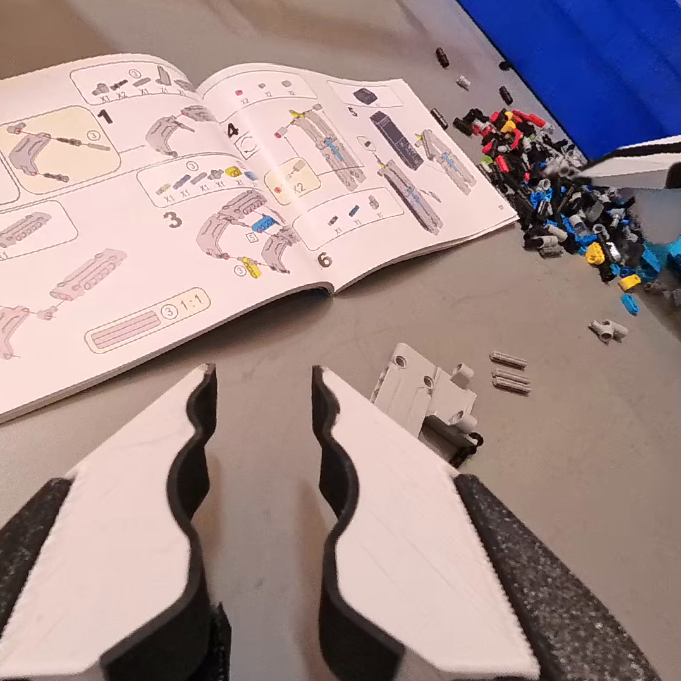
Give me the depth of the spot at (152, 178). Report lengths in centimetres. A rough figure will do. About 20 centimetres.
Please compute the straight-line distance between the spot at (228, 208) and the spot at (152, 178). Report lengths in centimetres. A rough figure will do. Around 3 centimetres, point to point.
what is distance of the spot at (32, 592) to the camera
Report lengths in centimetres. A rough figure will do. It's 6 centimetres away.
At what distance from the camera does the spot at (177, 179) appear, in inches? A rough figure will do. Its depth is about 8 inches.
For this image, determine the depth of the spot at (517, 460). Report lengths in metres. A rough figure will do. Approximately 0.26 metres.
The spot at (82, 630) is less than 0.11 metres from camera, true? Yes
